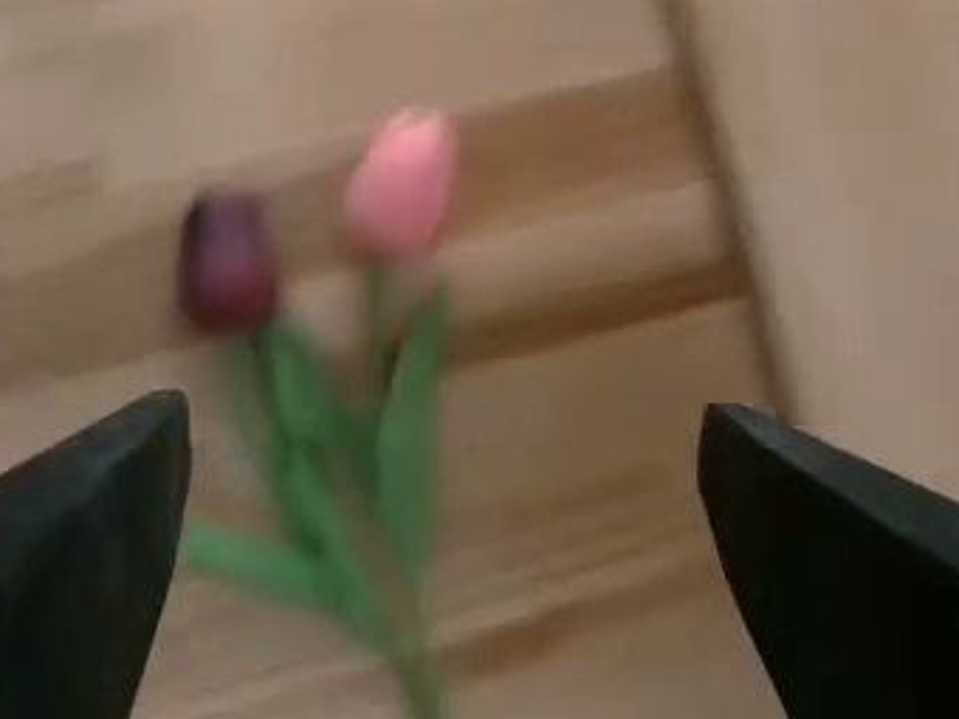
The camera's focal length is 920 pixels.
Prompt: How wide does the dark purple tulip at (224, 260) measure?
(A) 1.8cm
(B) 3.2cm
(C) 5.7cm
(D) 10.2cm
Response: (B)

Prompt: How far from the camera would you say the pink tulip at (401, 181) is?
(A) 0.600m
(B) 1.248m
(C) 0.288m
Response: (C)

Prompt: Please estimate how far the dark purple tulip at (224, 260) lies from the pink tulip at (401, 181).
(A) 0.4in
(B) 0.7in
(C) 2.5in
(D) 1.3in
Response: (C)

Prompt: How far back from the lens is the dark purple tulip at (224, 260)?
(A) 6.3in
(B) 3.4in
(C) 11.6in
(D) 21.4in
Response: (C)

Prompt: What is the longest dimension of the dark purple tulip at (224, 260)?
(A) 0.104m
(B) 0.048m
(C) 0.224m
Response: (B)

